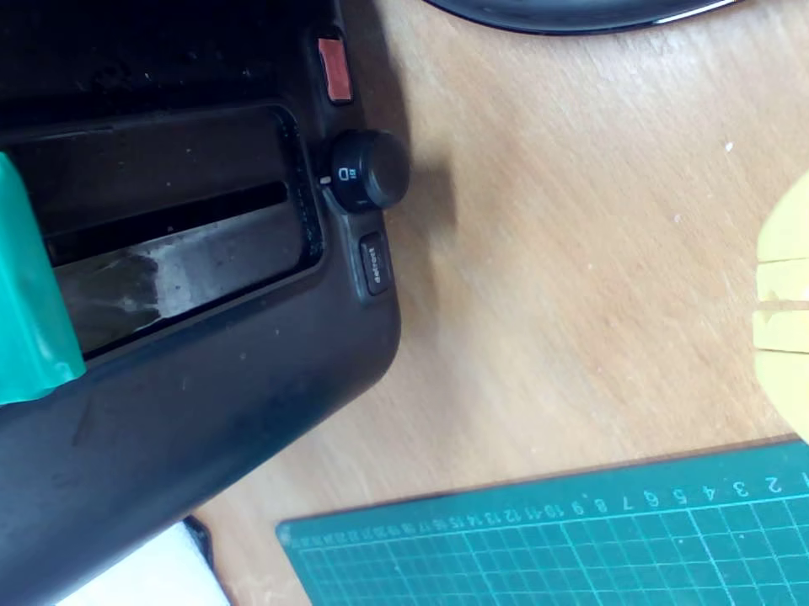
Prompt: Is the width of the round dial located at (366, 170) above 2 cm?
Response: yes

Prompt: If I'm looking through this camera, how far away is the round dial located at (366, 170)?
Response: around 280 mm

